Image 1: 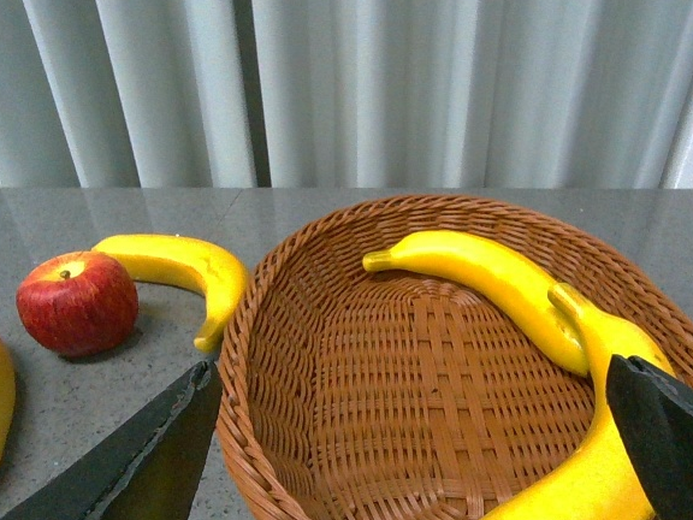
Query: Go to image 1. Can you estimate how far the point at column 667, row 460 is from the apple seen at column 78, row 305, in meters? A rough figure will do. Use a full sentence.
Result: The apple seen at column 78, row 305 and the point at column 667, row 460 sit about 0.33 m from each other.
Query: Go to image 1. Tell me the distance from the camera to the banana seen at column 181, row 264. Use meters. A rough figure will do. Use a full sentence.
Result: The camera's distance to the banana seen at column 181, row 264 comes out to 0.40 m.
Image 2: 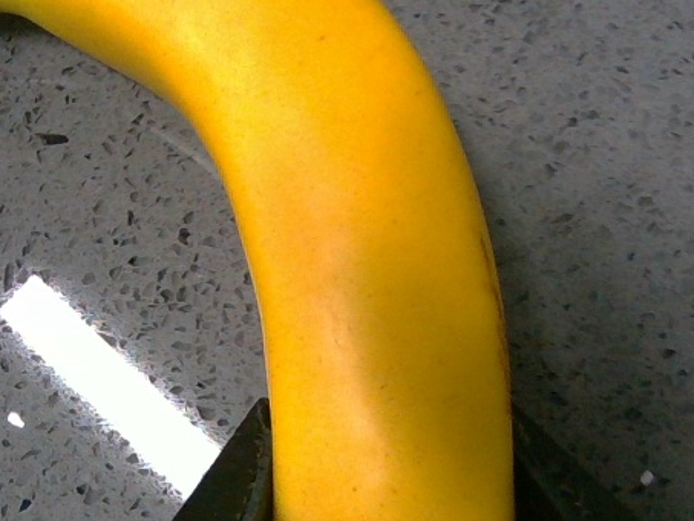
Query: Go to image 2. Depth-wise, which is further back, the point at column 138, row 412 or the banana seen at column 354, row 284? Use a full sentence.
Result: Between the point at column 138, row 412 and the banana seen at column 354, row 284, the object deeper in the scene is the point at column 138, row 412.
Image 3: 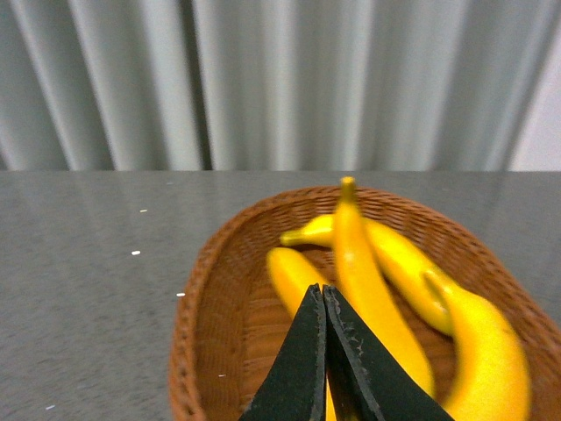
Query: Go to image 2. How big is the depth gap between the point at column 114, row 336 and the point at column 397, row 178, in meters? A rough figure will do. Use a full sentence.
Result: Compared with the point at column 397, row 178, the point at column 114, row 336 is farther from the lens by 0.04 m.
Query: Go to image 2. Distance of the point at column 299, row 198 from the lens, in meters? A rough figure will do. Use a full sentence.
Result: The image puts the point at column 299, row 198 at a depth of 0.08 m.
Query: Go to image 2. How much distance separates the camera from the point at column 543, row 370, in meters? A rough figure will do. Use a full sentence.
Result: The depth of the point at column 543, row 370 is 0.12 m.
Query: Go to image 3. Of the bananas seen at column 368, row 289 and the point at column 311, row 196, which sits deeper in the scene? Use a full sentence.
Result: Checking the bananas seen at column 368, row 289 against the point at column 311, row 196, the farther from the camera turns out to be the point at column 311, row 196.
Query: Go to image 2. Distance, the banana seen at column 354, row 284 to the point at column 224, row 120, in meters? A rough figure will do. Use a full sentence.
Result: Between the banana seen at column 354, row 284 and the point at column 224, row 120, the distance is 0.03 m.
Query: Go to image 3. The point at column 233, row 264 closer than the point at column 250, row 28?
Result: yep
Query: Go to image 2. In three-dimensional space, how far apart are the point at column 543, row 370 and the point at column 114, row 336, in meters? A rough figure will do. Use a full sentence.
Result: distance from the point at column 543, row 370 to the point at column 114, row 336 is roughly 0.08 m
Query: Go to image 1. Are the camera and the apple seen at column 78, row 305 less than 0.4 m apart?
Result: yep
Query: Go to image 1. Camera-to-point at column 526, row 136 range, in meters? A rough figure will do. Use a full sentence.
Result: By my estimate, the point at column 526, row 136 is 0.62 m from the camera.
